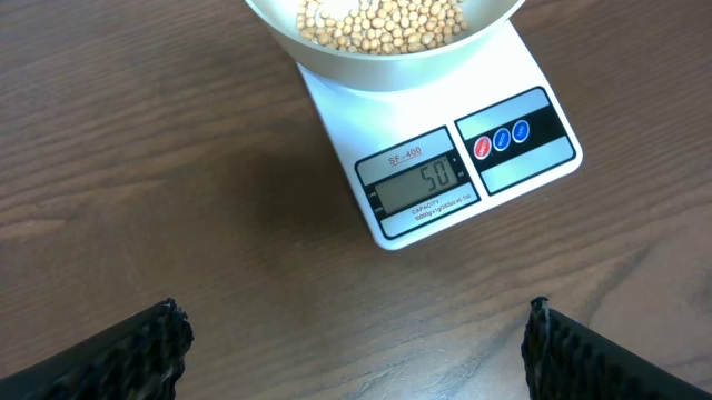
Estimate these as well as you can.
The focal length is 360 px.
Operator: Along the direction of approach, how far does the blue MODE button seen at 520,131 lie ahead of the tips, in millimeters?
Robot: 165 millimetres.
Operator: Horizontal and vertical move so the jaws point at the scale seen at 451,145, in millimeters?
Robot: Right by 61 millimetres, then up by 1 millimetre.
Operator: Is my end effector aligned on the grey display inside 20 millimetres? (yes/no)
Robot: No.
